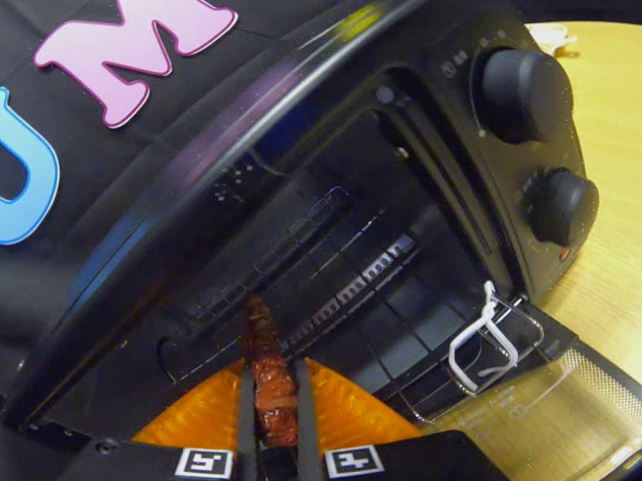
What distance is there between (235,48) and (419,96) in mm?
615

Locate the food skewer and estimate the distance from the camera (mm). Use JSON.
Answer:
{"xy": [271, 374], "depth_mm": 114}

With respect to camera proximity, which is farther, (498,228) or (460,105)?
(498,228)

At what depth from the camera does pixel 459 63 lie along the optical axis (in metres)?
0.07

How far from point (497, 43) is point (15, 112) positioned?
756 millimetres

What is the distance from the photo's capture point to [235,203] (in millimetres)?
72

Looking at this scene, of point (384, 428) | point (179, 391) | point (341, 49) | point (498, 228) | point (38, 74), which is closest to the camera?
point (341, 49)

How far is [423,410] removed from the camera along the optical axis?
16.7 centimetres

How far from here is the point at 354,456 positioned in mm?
65

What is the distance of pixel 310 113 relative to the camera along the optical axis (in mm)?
68

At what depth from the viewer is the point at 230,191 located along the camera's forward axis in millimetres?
70

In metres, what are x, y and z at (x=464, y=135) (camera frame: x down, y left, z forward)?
(-0.035, -0.044, 0.088)

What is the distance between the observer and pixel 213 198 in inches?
2.74

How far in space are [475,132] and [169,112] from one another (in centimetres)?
59.6

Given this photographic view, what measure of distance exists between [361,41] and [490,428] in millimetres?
202

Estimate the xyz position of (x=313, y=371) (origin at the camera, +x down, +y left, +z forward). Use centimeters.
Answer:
(6.0, 0.1, 12.4)

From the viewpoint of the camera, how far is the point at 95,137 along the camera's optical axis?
0.49 meters

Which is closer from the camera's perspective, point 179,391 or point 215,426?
point 215,426
